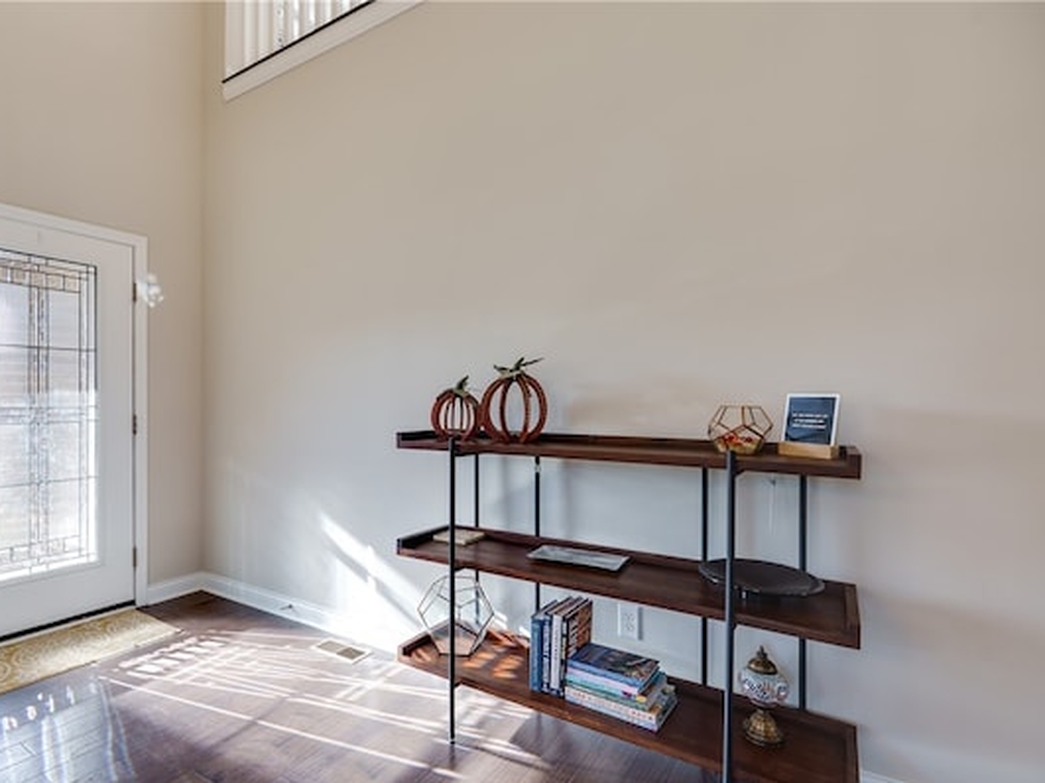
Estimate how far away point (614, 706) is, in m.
1.747
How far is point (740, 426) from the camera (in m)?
1.827
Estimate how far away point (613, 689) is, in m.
1.766
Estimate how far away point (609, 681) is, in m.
1.770
